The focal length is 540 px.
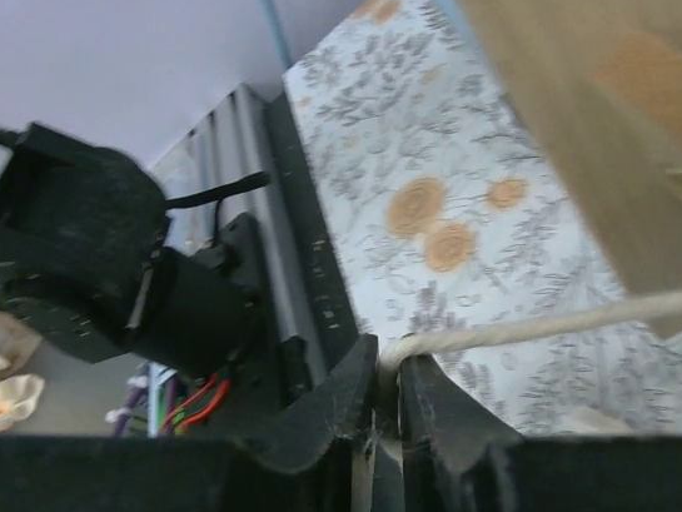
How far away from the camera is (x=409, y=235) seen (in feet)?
0.959

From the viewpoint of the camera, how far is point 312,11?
1.650 feet

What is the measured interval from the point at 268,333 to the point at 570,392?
0.574 feet

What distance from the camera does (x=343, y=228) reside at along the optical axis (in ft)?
1.093

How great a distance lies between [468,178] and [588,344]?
4.65 inches

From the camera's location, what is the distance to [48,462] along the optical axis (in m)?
0.034

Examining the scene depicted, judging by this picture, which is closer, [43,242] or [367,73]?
[43,242]

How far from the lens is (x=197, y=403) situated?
12.61 inches

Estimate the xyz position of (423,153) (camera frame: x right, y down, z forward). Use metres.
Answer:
(0.049, -0.061, 0.320)

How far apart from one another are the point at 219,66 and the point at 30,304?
0.369m

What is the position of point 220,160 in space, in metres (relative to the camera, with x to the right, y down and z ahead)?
(-0.106, -0.085, 0.499)

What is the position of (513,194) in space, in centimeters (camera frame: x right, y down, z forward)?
(8.4, -3.0, 25.9)

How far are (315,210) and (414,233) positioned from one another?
0.395 ft

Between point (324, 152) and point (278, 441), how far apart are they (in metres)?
0.332

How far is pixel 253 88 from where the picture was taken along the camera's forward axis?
0.562 meters

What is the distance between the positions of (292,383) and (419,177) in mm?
136

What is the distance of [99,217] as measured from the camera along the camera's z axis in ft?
0.814

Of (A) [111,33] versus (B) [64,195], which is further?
(A) [111,33]

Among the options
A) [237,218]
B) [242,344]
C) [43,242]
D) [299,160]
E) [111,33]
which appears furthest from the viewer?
[111,33]

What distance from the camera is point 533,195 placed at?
0.822 ft

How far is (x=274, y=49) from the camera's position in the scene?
53.5 cm

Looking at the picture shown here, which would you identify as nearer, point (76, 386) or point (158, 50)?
point (76, 386)

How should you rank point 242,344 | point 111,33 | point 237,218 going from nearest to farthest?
point 242,344 → point 237,218 → point 111,33
